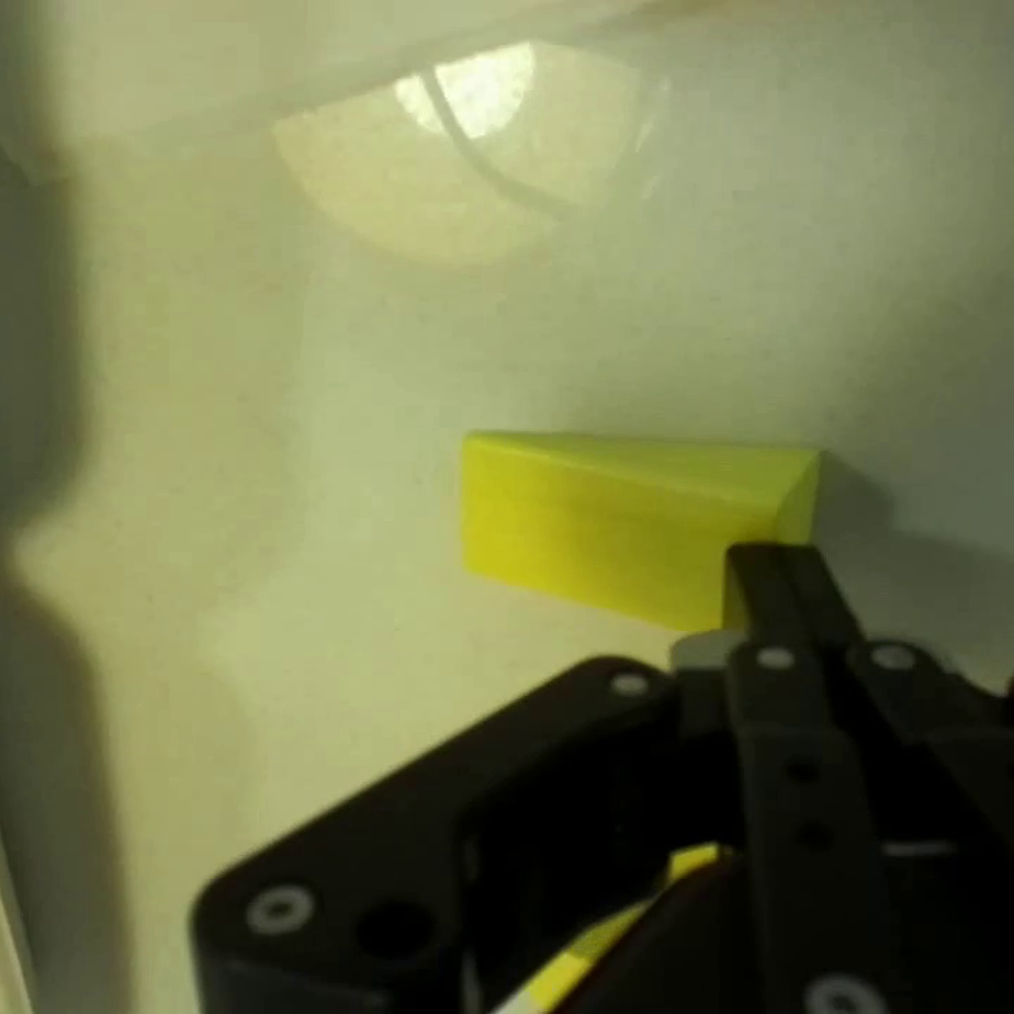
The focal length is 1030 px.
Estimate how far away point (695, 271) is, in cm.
17.3
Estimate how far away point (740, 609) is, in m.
0.151
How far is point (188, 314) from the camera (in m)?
0.182
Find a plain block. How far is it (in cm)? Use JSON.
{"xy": [590, 527], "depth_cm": 18.2}
